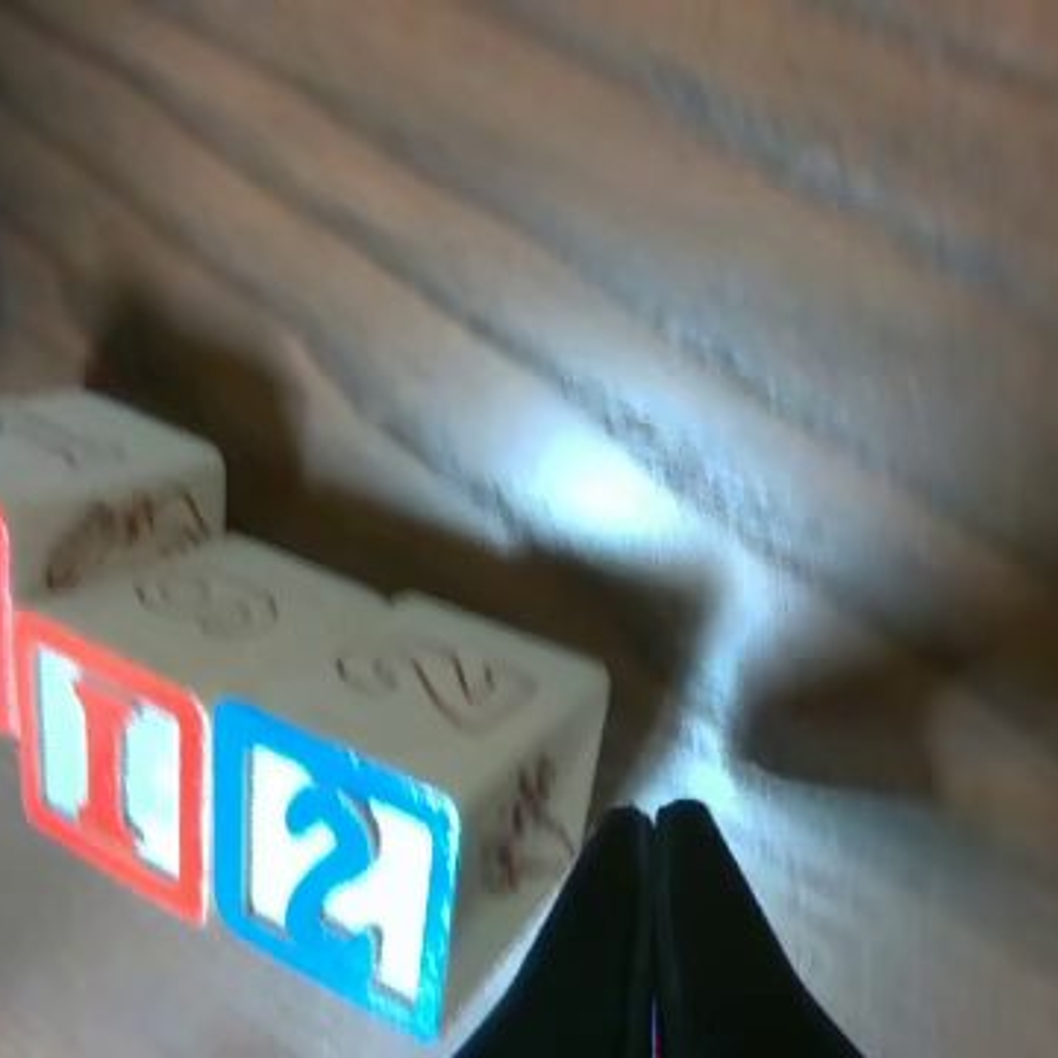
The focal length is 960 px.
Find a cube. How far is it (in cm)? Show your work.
Location: (174, 633)
Edge pixels: (65, 843), (247, 538)
Apparent size = sqrt((247 - 65)^2 + (843 - 538)^2) = 355 px
Actual size ≈ 4.0 cm
Depth = focal length * actual size / apparent size = 960 * 4.0 / 355 = 10.8 cm
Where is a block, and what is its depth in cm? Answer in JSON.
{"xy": [24, 495], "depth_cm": 10.3}
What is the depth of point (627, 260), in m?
0.10
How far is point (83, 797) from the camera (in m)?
0.11
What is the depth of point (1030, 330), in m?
0.08
